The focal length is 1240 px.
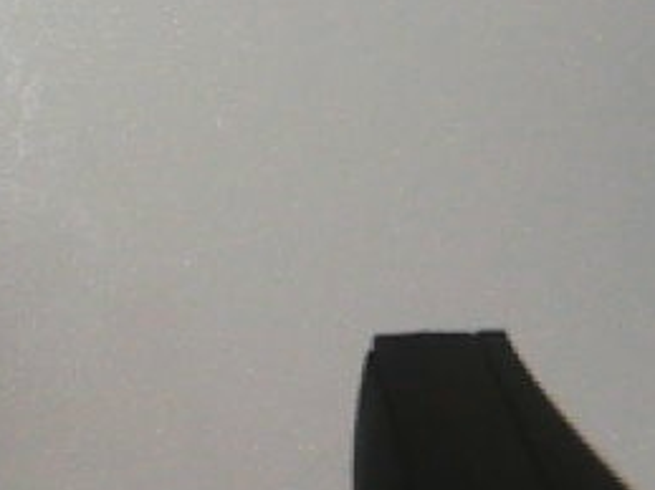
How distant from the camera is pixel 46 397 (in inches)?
10.76

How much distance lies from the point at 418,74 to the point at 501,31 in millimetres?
25

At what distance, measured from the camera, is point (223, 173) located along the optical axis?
0.965 ft

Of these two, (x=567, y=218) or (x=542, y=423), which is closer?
(x=542, y=423)

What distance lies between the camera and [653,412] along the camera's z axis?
0.982 ft

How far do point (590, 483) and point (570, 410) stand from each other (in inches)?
8.04

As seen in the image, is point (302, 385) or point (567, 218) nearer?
point (302, 385)

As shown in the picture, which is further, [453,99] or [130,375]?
[453,99]

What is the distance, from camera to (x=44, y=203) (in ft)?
0.931

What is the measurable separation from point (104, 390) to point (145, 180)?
0.050m

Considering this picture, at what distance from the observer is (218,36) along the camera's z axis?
0.303 metres

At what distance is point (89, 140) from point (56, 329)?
4.6cm

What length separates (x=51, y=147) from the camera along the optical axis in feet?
0.944

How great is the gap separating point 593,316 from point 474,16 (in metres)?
0.079

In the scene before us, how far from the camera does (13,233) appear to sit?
28.1 centimetres

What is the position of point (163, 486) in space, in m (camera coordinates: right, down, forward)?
(-0.036, 0.052, 0.274)

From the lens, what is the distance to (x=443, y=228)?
30.1 cm

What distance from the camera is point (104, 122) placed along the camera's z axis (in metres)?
0.292

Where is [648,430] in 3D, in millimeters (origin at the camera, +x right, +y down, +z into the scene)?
(72, 41, 298)

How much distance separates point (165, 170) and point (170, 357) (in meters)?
0.044

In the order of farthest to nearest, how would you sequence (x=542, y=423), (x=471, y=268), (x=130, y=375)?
(x=471, y=268) → (x=130, y=375) → (x=542, y=423)

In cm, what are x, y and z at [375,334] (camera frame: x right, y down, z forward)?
(1.0, 2.0, 27.9)

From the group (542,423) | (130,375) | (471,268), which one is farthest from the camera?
(471,268)
